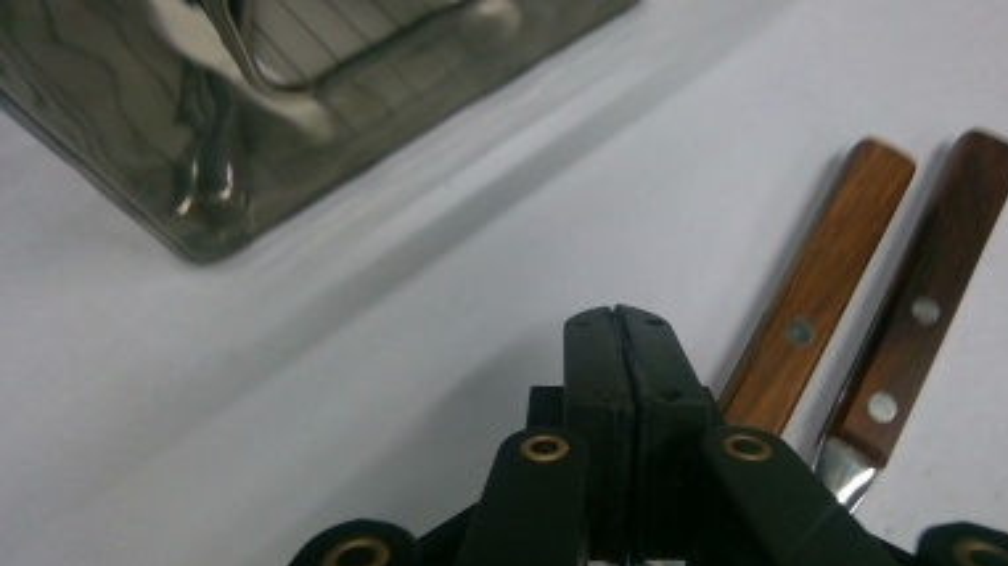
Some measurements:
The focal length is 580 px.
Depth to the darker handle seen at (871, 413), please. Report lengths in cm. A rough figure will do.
12
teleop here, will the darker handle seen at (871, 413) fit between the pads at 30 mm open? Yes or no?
yes
